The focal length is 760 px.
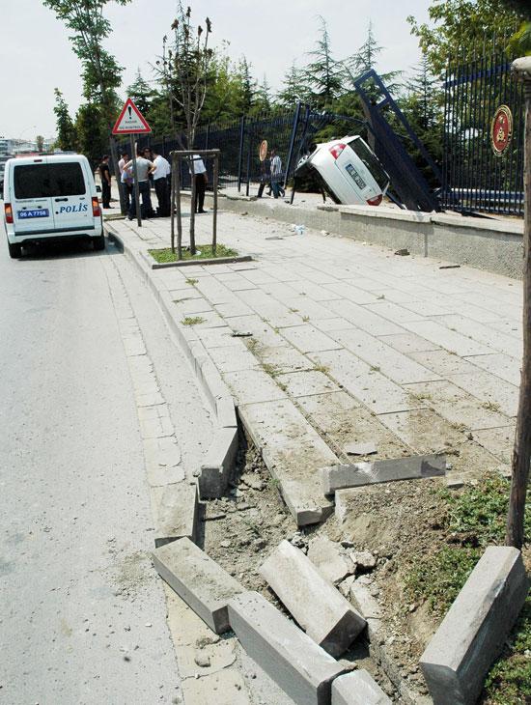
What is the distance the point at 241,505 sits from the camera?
13.6 feet

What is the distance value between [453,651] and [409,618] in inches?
20.2

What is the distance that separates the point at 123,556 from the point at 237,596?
847 mm

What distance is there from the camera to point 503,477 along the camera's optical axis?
149 inches

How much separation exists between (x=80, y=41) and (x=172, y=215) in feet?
47.9

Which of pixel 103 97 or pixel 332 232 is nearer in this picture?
pixel 332 232

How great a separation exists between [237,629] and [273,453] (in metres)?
1.51

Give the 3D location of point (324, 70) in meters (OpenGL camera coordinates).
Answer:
(2.19, 10.39, -27.97)

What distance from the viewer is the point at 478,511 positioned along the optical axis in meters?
3.27

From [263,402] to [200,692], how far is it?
274cm

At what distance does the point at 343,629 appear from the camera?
2.83 meters

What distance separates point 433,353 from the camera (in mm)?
6438

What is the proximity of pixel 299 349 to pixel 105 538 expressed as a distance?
3250mm

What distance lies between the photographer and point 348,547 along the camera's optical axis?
338cm

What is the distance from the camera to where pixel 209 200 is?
25047mm

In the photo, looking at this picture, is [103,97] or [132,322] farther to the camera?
[103,97]

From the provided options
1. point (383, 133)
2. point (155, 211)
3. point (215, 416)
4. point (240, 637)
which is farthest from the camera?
point (155, 211)

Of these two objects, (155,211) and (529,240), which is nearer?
(529,240)

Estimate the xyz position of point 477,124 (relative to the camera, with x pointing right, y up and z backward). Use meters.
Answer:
(3.01, 3.24, -10.76)

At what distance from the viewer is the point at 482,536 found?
310cm

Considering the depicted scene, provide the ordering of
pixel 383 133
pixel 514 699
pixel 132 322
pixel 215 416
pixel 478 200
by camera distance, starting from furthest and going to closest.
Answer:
pixel 383 133 > pixel 478 200 > pixel 132 322 > pixel 215 416 > pixel 514 699

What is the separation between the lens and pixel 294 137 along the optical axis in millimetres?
17734

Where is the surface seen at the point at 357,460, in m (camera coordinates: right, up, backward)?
(0.53, -0.61, -4.31)
